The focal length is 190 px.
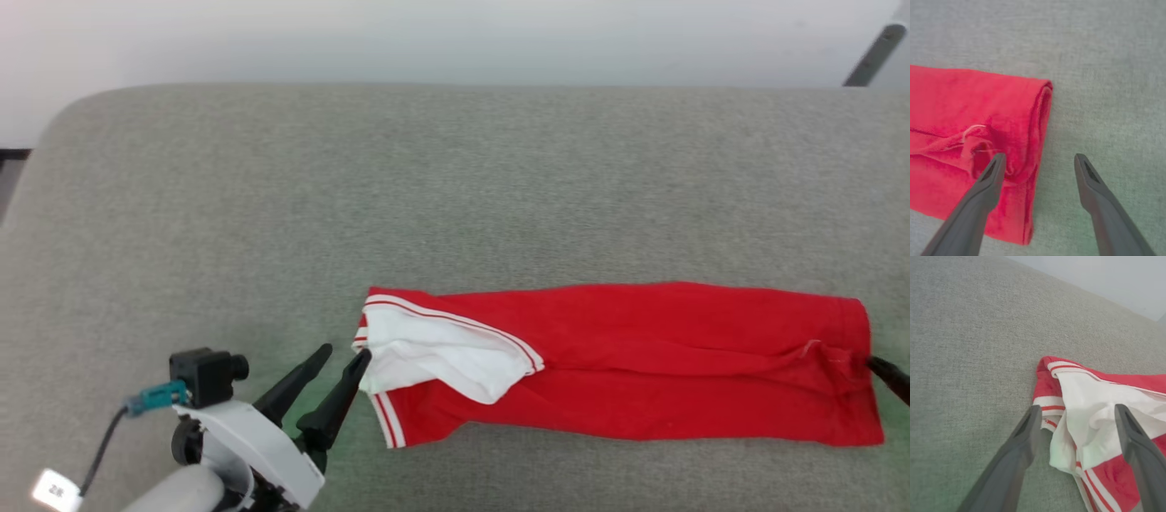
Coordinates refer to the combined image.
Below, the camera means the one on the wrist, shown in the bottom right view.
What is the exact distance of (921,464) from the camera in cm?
11.9

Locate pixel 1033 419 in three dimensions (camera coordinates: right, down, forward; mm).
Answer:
(-2, 17, 90)

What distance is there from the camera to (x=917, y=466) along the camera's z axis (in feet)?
0.39

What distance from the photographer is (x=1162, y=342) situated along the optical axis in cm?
32.4

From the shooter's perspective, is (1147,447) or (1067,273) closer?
(1147,447)

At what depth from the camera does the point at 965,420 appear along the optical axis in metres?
0.14

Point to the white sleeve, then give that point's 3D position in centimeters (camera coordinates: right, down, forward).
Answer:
(1104, 399), at (5.1, 1.2, 13.7)

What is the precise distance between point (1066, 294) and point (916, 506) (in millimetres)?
282

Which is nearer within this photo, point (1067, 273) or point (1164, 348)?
point (1164, 348)

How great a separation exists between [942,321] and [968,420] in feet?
0.30

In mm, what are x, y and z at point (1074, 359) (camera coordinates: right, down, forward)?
(41, -28, 202)

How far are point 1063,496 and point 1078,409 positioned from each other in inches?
2.51

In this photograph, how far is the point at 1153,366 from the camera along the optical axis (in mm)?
258

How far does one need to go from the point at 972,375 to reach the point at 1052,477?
0.318 ft

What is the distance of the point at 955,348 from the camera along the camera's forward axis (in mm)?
163

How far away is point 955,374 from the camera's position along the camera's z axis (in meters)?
0.15

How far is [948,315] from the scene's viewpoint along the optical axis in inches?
7.06

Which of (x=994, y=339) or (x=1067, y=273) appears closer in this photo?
(x=994, y=339)
